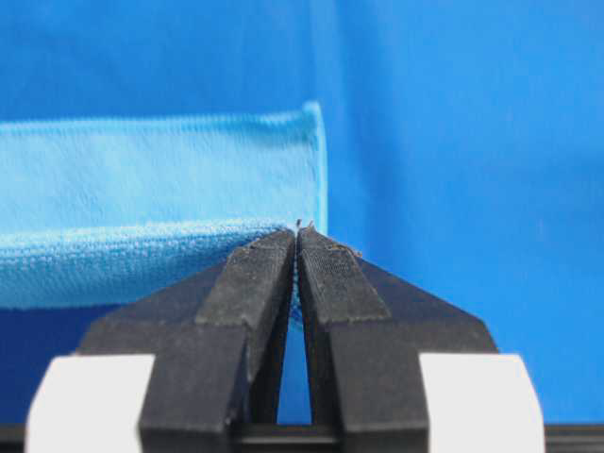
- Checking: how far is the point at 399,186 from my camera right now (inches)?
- Seen from the camera, the point at 399,186 lies at a depth of 8.7 inches.
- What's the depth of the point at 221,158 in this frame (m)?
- The estimated depth of the point at 221,158 from the camera is 0.220 metres.
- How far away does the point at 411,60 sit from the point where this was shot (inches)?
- The point at 411,60 lies at roughly 9.4 inches from the camera.
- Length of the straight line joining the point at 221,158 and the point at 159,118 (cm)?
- The direct distance between the point at 221,158 and the point at 159,118 works out to 3.0 centimetres.
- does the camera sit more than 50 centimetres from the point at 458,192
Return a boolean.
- False
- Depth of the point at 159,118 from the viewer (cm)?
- The camera sees the point at 159,118 at a depth of 22.7 centimetres.
